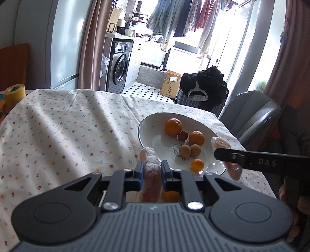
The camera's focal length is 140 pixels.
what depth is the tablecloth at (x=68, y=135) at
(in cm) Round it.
Its depth is about 27 centimetres.

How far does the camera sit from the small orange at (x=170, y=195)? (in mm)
About 204 millimetres from the camera.

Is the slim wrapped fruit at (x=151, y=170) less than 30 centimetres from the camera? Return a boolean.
True

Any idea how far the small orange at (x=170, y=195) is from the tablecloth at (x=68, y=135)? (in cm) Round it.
About 23 centimetres, straight-line.

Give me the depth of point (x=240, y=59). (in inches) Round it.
Its depth is about 45 inches.

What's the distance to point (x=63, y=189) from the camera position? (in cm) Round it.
Maybe 7 centimetres.

